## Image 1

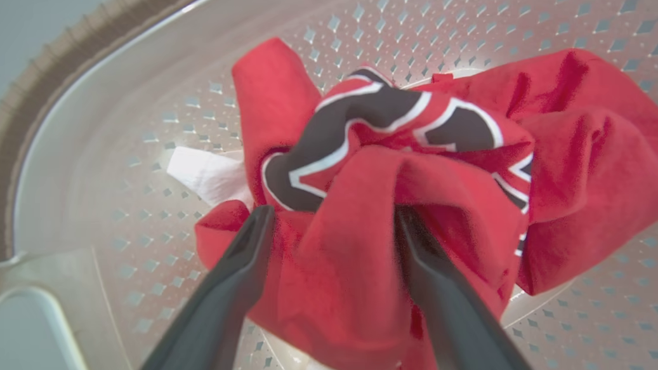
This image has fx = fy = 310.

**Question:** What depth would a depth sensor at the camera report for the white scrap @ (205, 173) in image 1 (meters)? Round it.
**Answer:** 0.19

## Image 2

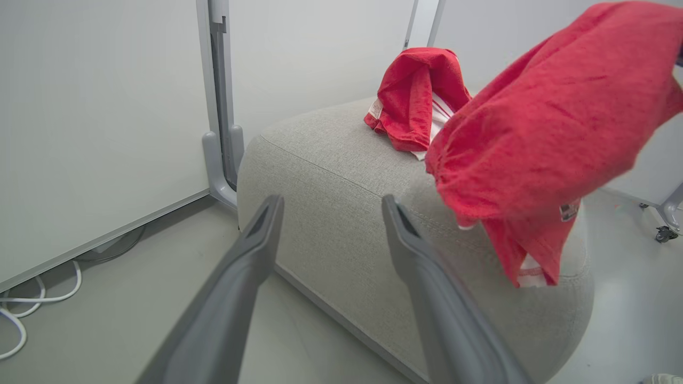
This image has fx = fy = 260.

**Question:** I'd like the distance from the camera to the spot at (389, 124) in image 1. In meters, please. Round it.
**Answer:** 0.09

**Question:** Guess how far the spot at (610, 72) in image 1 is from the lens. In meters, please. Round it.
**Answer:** 0.13

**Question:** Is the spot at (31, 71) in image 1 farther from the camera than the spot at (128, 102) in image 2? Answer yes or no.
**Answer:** no

